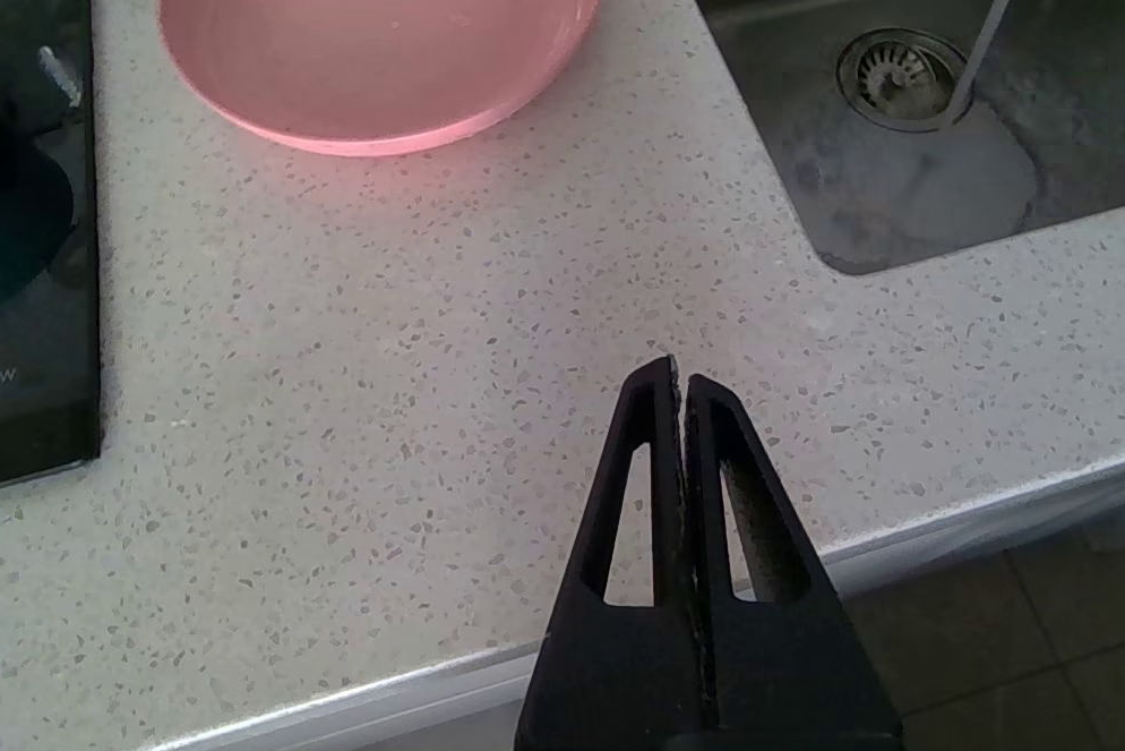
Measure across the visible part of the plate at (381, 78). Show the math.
Actual size ≈ 15.1 cm
Edges: (181, 78), (554, 78)
Size in the image = 554 - 181 = 373 px
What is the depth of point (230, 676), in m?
0.25
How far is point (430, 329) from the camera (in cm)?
29.1
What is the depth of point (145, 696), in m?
0.24
